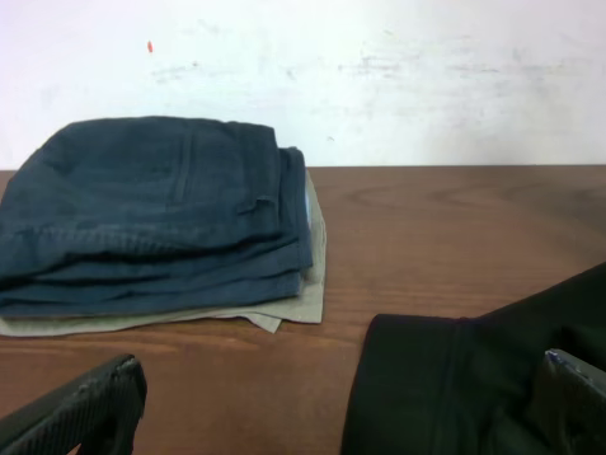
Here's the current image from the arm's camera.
Please report the distance between the lens and the surface at x=428, y=134. Answer in a sentence.
The depth is 58.0 cm.

Please report the distance between the lens and the surface at x=350, y=351. Answer in a sentence.
The depth is 31.4 cm.

Please report the distance between the lens and the surface at x=591, y=196. Answer in a sentence.
The depth is 51.1 cm.

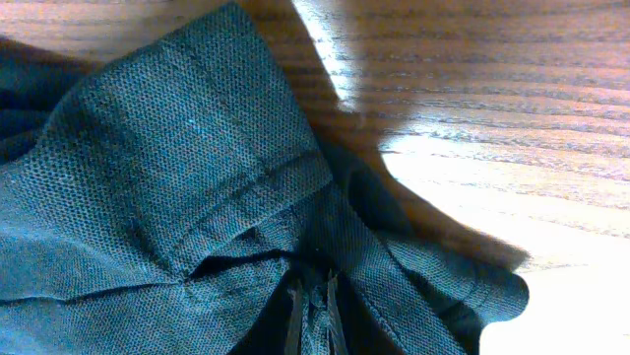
Please report the distance between the lens and the surface at x=215, y=201. Answer in a sentence.
The depth is 8.3 cm.

Please report the distance between the lens and the surface at x=621, y=200. Answer in a sentence.
The depth is 8.8 cm.

Please report the distance between the lens and the surface at x=76, y=23. Answer in a sentence.
The depth is 9.1 cm.

